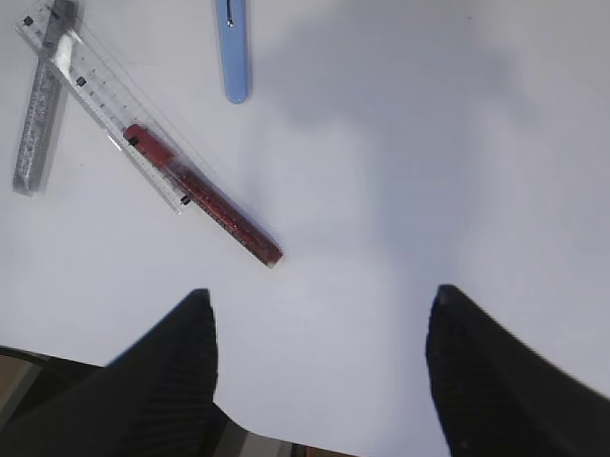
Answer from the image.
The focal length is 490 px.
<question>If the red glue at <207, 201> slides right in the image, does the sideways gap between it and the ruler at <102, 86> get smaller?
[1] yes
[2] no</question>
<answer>2</answer>
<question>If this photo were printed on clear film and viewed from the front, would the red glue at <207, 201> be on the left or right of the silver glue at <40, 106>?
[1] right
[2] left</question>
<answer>1</answer>
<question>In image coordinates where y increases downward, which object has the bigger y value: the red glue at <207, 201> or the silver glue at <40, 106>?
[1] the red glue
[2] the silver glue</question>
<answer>1</answer>
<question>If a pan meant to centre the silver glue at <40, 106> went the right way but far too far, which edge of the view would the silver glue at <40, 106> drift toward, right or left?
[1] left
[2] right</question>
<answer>2</answer>
